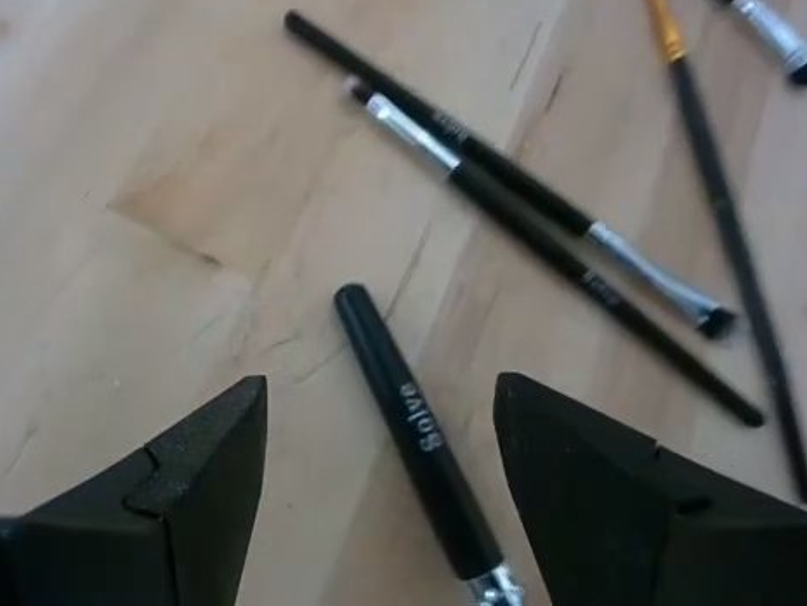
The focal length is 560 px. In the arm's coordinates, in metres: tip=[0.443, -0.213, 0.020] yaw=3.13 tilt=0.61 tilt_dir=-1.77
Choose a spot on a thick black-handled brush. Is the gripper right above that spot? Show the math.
Thick black-handled brush: at (419, 436)
Where the gripper would land: (358, 406)
Offset right in the picture ≈ 0.012 m
Offset up in the picture ≈ -0.008 m
Picture right, in the arm's axes = (cos(yaw), sin(yaw)) = (cos(3.13), sin(3.13)) = (-1.000, 0.012)
Picture up, in the arm's axes = (-sin(yaw), cos(yaw)) = (-0.012, -1.000)
Move = offset right * picture right + offset up * picture up = 0.012 * (-1.000, 0.012) + (-0.008) * (-0.012, -1.000) = (-0.012, 0.008) m
New position = tip + move = (0.443, -0.213) + (-0.012, 0.008) = (0.431, -0.205) m
Length of the move = sqrt((-0.012)^2 + 0.008^2) = 0.014 m
Lined up (within 0.02 m)? 0.014 < 0.02, so yes
